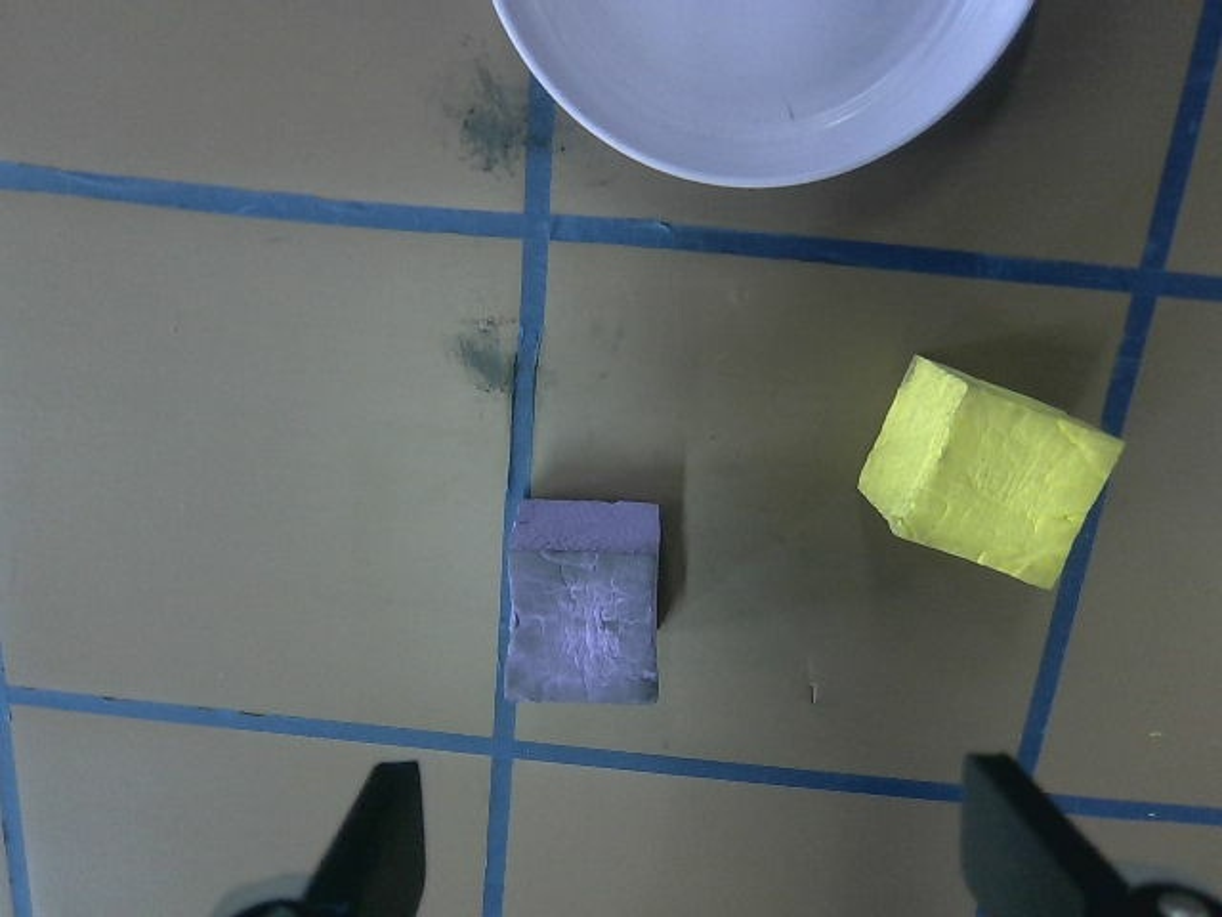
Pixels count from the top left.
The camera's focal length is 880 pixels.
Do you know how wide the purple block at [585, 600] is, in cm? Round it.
5 centimeters.
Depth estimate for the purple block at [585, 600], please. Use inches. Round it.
13 inches.
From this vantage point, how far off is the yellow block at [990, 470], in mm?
308 millimeters.
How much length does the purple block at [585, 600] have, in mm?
81 millimeters.
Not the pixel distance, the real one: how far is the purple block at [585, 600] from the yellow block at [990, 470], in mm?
152 millimeters.
